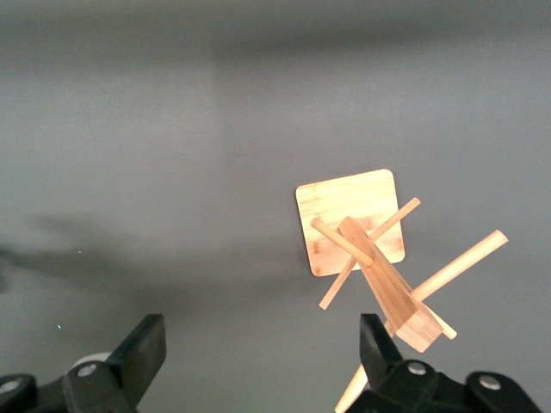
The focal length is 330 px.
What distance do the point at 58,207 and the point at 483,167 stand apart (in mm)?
737

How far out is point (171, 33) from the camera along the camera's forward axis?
53.3 centimetres

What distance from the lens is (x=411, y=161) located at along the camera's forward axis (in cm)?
55.0

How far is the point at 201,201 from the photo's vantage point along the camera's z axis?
57.6cm

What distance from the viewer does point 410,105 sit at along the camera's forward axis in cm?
53.5

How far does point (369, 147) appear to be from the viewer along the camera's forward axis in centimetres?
54.9

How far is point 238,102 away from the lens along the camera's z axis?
0.55 meters

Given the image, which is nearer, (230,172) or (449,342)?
(230,172)

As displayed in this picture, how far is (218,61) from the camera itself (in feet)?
1.76

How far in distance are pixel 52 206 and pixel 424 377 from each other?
665mm

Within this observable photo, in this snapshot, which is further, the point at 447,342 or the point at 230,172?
the point at 447,342

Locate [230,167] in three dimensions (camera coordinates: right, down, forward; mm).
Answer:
(-81, -68, 564)

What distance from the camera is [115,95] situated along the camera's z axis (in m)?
0.55

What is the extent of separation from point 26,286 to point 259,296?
0.44 metres

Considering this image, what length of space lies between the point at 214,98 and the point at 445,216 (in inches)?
17.12

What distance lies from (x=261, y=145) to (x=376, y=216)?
226 mm

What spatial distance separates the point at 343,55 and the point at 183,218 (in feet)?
1.24

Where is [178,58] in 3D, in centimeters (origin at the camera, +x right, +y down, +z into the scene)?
(-16.2, -24.4, 53.9)

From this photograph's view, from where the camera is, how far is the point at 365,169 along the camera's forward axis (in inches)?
21.87

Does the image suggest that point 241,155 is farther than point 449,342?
No

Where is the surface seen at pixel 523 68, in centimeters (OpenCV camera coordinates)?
(38.7, -22.0, 51.9)
